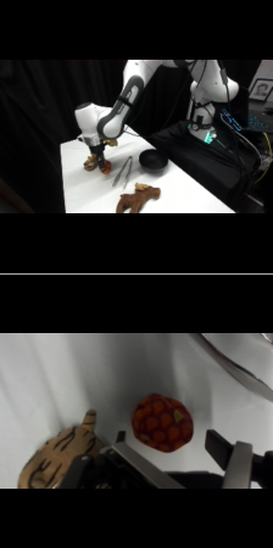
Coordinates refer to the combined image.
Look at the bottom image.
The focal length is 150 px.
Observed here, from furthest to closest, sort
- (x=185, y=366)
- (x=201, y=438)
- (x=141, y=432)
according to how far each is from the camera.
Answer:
1. (x=201, y=438)
2. (x=185, y=366)
3. (x=141, y=432)

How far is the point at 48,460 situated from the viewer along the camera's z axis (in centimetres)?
12.7

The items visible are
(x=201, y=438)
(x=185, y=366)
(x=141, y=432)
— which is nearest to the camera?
(x=141, y=432)

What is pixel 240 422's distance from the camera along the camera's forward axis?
194 millimetres

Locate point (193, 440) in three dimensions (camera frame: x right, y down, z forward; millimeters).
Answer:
(75, 38, 198)

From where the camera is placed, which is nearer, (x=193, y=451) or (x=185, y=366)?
(x=185, y=366)

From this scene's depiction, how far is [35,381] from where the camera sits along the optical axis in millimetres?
171

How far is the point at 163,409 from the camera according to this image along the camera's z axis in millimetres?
151

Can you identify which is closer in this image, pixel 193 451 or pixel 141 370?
pixel 141 370

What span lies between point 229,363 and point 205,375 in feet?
0.095

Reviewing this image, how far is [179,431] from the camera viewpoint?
0.151 metres

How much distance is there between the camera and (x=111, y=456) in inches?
4.04

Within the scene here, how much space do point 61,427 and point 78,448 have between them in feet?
0.191

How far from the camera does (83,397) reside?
178 millimetres

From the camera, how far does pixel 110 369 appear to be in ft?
0.560

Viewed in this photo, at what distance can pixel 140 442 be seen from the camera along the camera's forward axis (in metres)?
0.196

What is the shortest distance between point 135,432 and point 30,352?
0.143 metres

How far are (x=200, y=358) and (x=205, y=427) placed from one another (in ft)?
0.284

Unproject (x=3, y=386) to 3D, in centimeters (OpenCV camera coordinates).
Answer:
(-15.2, -2.8, 17.1)

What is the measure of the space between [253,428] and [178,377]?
0.411 feet

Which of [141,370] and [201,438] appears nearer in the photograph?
[141,370]

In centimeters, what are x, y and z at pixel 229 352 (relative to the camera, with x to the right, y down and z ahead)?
(10.6, -6.8, 17.1)

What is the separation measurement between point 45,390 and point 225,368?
0.695 feet
